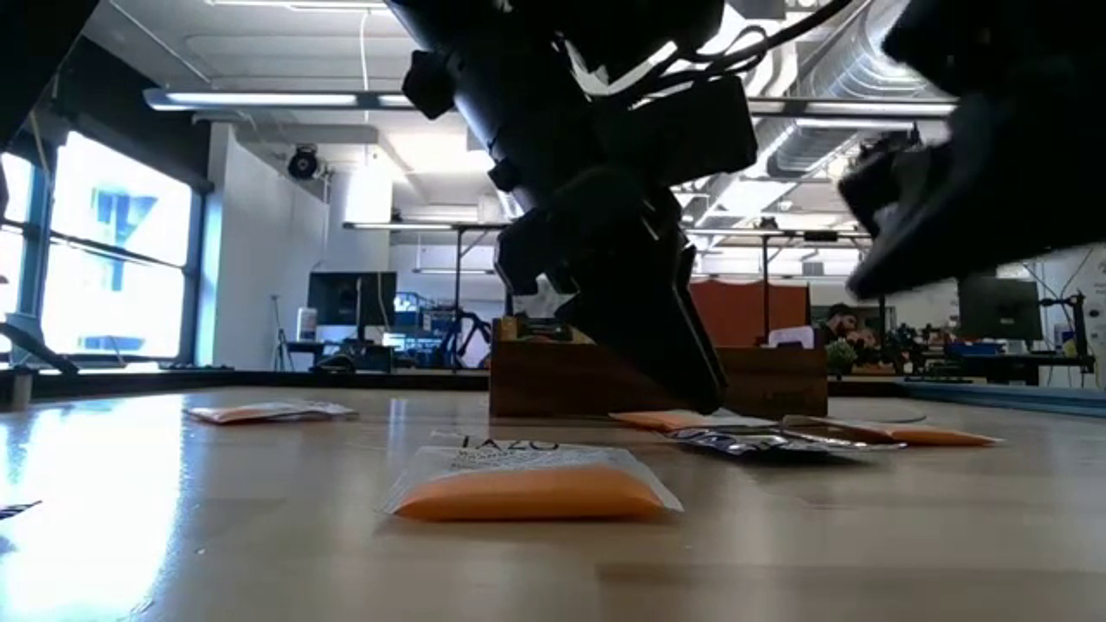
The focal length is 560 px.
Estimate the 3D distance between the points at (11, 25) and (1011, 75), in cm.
53.9
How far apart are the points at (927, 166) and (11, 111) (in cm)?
53.8
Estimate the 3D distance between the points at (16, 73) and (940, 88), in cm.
53.4
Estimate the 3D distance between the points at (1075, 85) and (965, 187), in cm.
5.2
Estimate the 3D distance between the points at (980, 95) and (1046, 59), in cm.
3.0
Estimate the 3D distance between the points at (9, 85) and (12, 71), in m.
0.010
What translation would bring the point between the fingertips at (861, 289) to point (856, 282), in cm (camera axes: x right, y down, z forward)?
-0.3, -0.3, -0.2
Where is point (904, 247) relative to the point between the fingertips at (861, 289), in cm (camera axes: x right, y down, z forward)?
1.2, -1.5, -0.8
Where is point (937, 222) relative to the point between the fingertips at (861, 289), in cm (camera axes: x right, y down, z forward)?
2.2, -2.5, -1.1
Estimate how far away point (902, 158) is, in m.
0.250
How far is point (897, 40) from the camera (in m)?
0.241
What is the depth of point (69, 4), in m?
0.367
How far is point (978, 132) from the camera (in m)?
0.207
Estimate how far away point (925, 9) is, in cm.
21.9
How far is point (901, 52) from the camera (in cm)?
24.5
